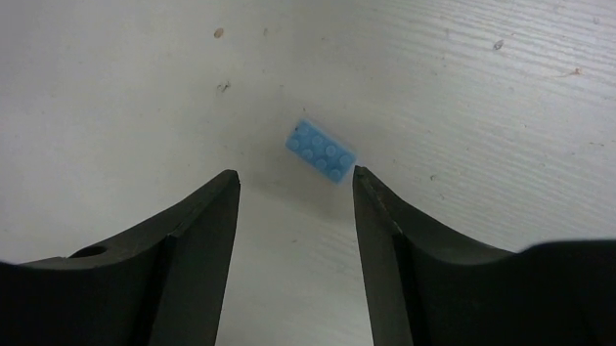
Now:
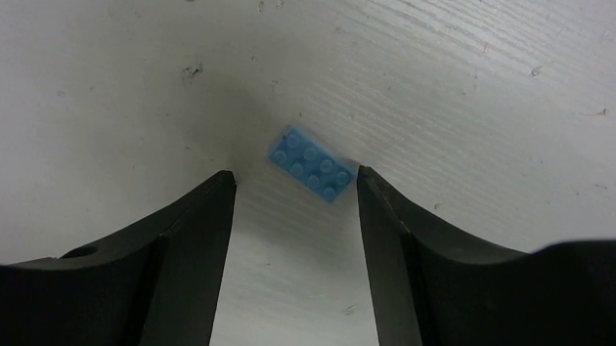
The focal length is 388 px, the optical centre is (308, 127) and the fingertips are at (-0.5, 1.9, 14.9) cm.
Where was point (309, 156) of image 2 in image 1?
[316, 142]
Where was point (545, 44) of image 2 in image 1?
[500, 21]
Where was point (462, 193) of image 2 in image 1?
[453, 163]
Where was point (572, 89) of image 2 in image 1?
[538, 55]
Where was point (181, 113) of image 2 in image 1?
[218, 119]
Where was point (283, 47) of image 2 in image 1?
[284, 59]
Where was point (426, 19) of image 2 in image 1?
[391, 19]
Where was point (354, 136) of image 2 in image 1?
[350, 122]
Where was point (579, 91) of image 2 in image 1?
[545, 56]
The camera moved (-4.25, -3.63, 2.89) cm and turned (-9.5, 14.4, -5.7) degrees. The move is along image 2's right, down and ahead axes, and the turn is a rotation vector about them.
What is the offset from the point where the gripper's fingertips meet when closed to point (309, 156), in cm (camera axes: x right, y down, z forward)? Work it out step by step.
Match in image 1: (316, 142)
Lens distortion: small
Corrected for the turn = (316, 142) rotated by (9.5, -14.4, 5.7) degrees = (218, 72)
Disparity in x = 218 - 309 = -91 px
Pixels from centre = 218 - 308 = -90 px
Depth = (focal length * move right - pixels from centre * move ahead) / disparity = (388 * (-4.25) - (-90) * 2.89) / (-91) = (-1649 - (-260.1)) / (-91) = -1388.9 / (-91) = 15.3 cm
Right of the camera = (x - centre x) * depth / focal length = (309 - 308) * 15.3 / 388 = 0.0 cm
Down from the camera = (y - centre y) * depth / focal length = (156 - 127) * 15.3 / 388 = 1.1 cm
From the fingertips = (right, down, depth) - fingertips = (0.0, 1.1, 15.3) - (-0.5, 1.9, 14.9) = (0.5, -0.8, 0.4) cm
If I closed now, would that point be between the fingertips? maybe
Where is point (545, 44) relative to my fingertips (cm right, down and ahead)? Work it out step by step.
Match in image 1: (500, 21)
Lens distortion: small
Corrected for the turn = (500, 21) rotated by (9.5, -14.4, 5.7) degrees = (409, -24)
Disparity in x = 409 - 545 = -136 px
Pixels from centre = 409 - 308 = 101 px
Depth = (focal length * move right - pixels from centre * move ahead) / disparity = (388 * (-4.25) - 101 * 2.89) / (-136) = (-1649 - 291.89) / (-136) = -1940.89 / (-136) = 14.3 cm
Right of the camera = (x - centre x) * depth / focal length = (545 - 308) * 14.3 / 388 = 8.7 cm
Down from the camera = (y - centre y) * depth / focal length = (44 - 127) * 14.3 / 388 = -3.1 cm
From the fingertips = (right, down, depth) - fingertips = (8.7, -3.1, 14.3) - (-0.5, 1.9, 14.9) = (9.2, -5.0, -0.6) cm
If I closed now, would that point be between the fingertips? no
